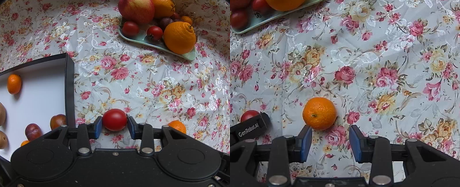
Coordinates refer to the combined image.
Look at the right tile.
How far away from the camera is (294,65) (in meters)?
0.231

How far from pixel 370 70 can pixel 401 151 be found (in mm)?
138

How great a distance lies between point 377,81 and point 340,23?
0.089 metres

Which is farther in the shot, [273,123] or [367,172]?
[273,123]

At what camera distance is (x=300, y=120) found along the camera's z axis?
230 mm

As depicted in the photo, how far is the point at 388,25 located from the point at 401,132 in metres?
0.138

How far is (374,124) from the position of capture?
215 mm

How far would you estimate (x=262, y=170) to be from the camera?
0.232m

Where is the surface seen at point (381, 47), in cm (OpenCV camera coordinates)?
(4.6, -5.7, 21.6)

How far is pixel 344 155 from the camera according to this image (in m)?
0.220

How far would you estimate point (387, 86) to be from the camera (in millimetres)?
214

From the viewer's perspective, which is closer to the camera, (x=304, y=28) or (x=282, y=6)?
(x=282, y=6)

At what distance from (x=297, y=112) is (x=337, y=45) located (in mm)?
105

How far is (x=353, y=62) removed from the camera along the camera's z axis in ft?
0.712

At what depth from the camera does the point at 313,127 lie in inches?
7.95

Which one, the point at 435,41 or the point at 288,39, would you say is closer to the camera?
the point at 435,41

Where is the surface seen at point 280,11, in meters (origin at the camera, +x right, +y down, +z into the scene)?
(-0.096, -0.125, 0.235)

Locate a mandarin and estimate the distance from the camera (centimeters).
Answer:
[319,113], 19.7 centimeters
